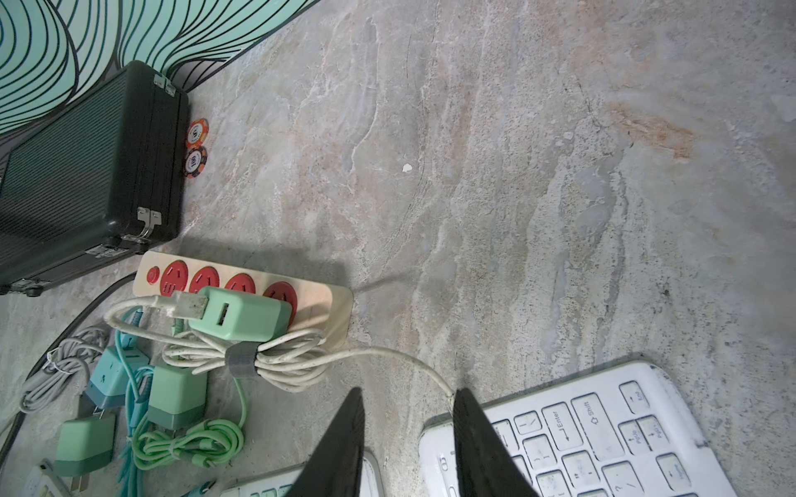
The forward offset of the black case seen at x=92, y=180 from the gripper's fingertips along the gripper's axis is 23.9 cm.
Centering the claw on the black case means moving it 34.7 cm left and 1.1 cm up.
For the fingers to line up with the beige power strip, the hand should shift 23.7 cm left.
